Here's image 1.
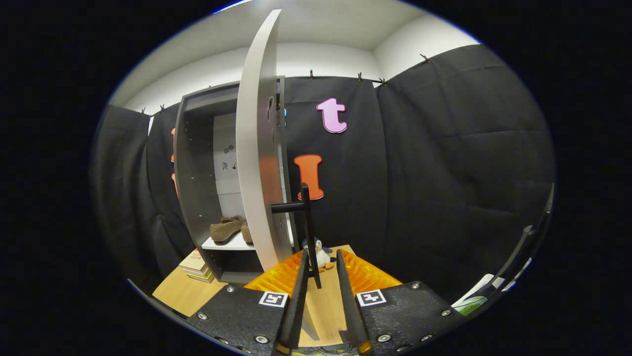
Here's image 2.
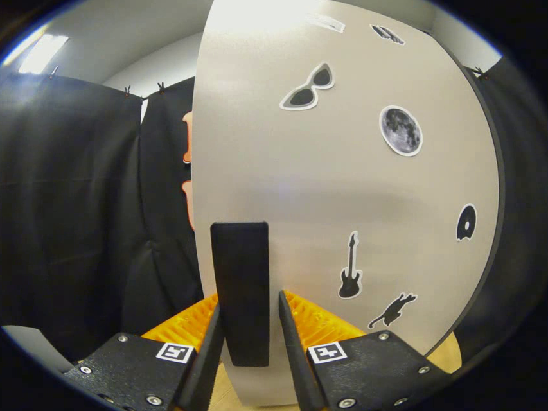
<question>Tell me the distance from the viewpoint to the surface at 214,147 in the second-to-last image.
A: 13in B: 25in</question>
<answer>B</answer>
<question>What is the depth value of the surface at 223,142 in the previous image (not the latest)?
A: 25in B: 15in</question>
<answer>A</answer>
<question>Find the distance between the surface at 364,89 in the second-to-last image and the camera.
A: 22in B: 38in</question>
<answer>B</answer>
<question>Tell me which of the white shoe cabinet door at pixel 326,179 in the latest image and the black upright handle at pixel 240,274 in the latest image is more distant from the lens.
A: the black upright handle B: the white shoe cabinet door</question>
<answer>B</answer>
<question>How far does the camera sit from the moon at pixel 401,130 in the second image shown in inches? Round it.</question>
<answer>5in</answer>
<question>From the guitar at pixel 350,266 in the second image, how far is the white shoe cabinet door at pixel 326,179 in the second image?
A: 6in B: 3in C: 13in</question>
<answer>B</answer>
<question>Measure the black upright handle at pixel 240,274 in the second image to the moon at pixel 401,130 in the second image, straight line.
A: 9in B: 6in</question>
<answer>B</answer>
